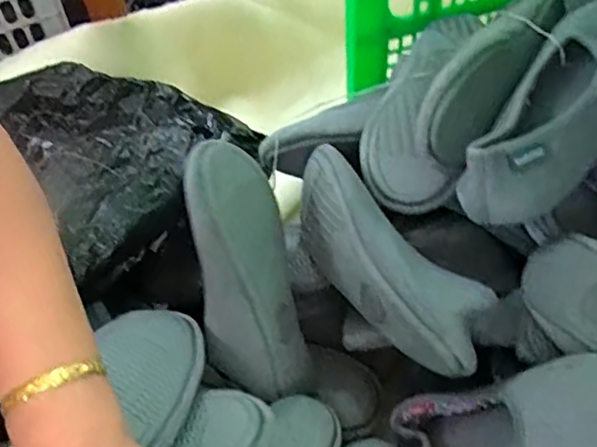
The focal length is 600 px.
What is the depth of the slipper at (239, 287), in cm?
49.4
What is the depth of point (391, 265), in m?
0.454
